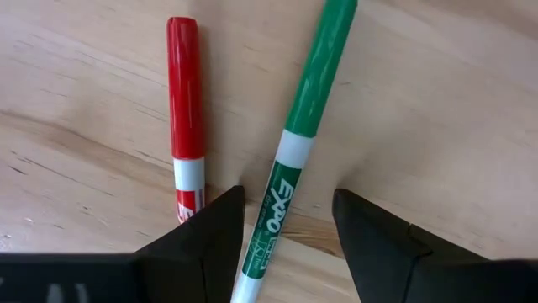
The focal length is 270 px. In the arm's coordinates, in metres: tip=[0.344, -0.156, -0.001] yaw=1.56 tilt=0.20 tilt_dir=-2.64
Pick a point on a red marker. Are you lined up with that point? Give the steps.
Red marker: at (186, 93)
Going straight down, the gripper lands at: (296, 201)
Offset right in the image ≈ -0.035 m
Offset up in the image ≈ 0.042 m
Image right, in the arm's axes = (cos(yaw), sin(yaw)) = (cos(1.56), sin(1.56)) = (0.011, 1.000)
Image up, in the arm's axes = (-sin(yaw), cos(yaw)) = (-1.000, 0.011)
Move = offset right × image right + offset up × image up = -0.035 × (0.011, 1.000) + 0.042 × (-1.000, 0.011) = (-0.042, -0.035) m
Target = tip + move = (0.344, -0.156) + (-0.042, -0.035) = (0.302, -0.191) m
Distance to move = √((-0.042)² + (-0.035)²) = 0.055 m
Lined up (within 0.02 m)? 0.055 ≥ 0.02, so no
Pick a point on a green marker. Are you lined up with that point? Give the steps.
Green marker: at (293, 144)
Going straight down, the gripper lands at: (296, 201)
Offset right in the image ≈ -0.001 m
Offset up in the image ≈ 0.025 m
Image right, in the arm's axes = (cos(yaw), sin(yaw)) = (cos(1.56), sin(1.56)) = (0.011, 1.000)
Image up, in the arm's axes = (-sin(yaw), cos(yaw)) = (-1.000, 0.011)
Move = offset right × image right + offset up × image up = -0.001 × (0.011, 1.000) + 0.025 × (-1.000, 0.011) = (-0.025, -0.001) m
Target = tip + move = (0.344, -0.156) + (-0.025, -0.001) = (0.319, -0.157) m
Distance to move = √((-0.025)² + (-0.001)²) = 0.025 m
Lined up (within 0.02 m)? 0.025 ≥ 0.02, so no
